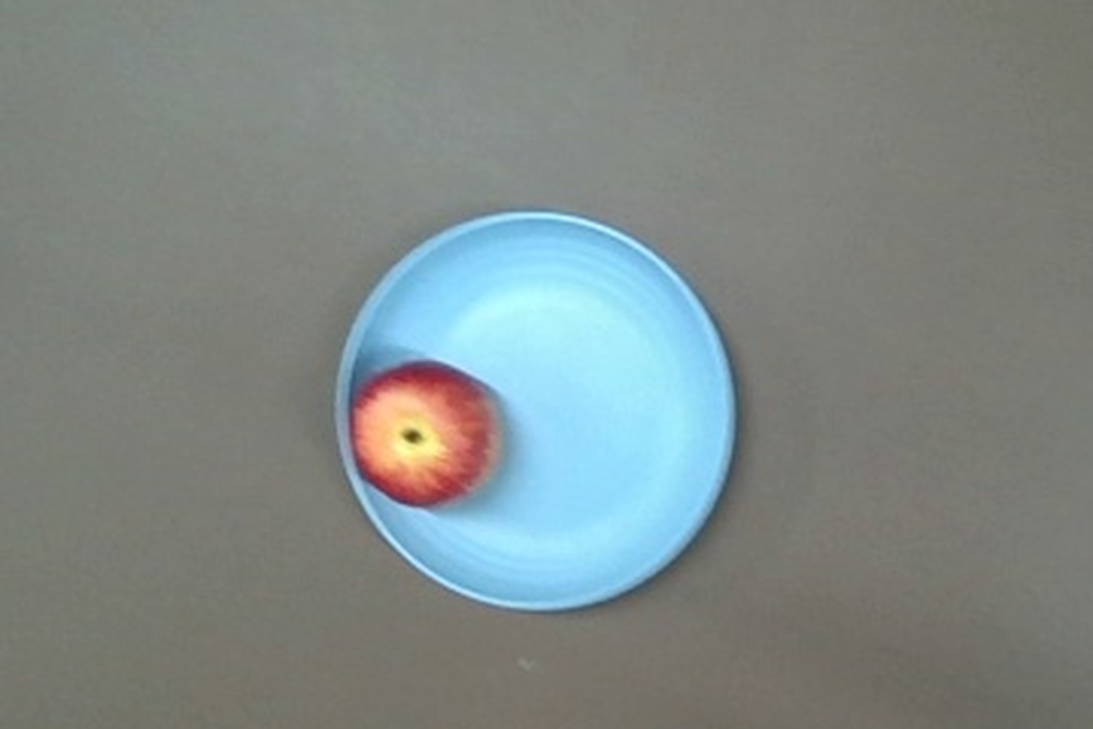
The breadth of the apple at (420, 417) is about 69 mm.
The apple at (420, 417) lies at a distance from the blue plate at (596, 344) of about 101 mm.
